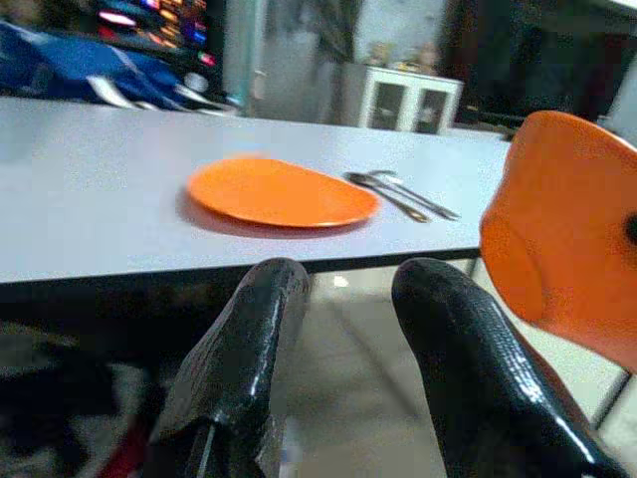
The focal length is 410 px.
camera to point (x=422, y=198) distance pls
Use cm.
57.4 centimeters
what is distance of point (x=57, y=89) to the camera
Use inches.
32.3 inches
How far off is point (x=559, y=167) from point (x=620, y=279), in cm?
6.6 centimeters
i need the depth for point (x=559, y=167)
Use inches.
8.8 inches
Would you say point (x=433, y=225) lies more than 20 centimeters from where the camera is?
Yes
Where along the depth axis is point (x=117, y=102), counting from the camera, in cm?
85.3 centimeters
